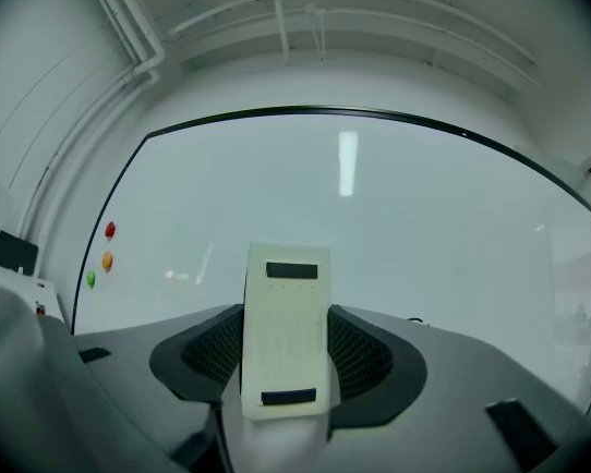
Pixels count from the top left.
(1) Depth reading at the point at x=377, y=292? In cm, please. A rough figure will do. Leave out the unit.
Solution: 11
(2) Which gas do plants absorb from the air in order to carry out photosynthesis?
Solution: Carbon dioxide
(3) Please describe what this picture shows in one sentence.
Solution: A wide-angle view shows a gripper holding a pale rectangular object with two dark strips in front of a large whiteboard that has a few colourful round items on its left side.
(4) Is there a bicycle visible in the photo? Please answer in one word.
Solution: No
